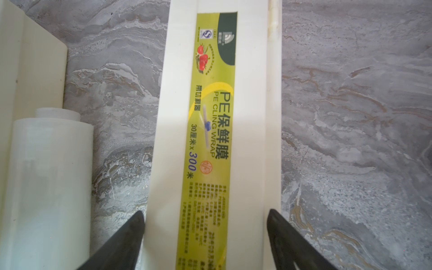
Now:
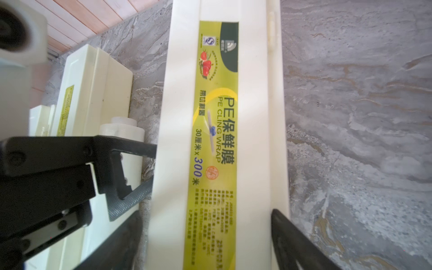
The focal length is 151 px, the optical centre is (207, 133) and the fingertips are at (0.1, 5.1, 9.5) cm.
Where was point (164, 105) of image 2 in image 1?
[161, 101]
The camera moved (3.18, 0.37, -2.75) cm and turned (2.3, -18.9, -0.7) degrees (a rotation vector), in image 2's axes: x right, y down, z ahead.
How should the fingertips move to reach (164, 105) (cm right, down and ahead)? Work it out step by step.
Same point in image 1: (161, 101)
Lens distortion: small
With the camera's turn undone = (161, 101) rotated by (-2.3, 18.9, 0.7) degrees = (213, 108)
Disparity in x = 213 - 164 = 49 px
Pixels from centre = 213 - 207 = 6 px
Depth = (focal length · move right - pixels from centre · move ahead) / disparity = (151 · 3.18 - 6 · (-2.75)) / 49 = (480.18 - (-16.5)) / 49 = 496.68 / 49 = 10.1 cm
Right of the camera ≈ -2.8 cm
Down from the camera ≈ -1.7 cm
From the fingertips = (right, down, depth) - fingertips = (-2.8, -1.7, 10.1) - (0.1, 5.1, 9.5) = (-2.9, -6.8, 0.6) cm
Would closing now pinch that exact spot? no
